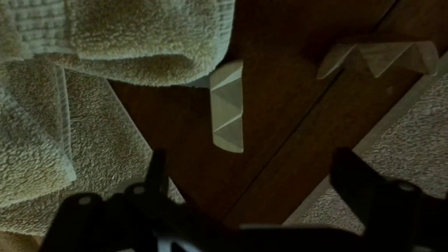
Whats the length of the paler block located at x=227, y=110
67 mm
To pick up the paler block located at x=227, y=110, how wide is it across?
23 mm
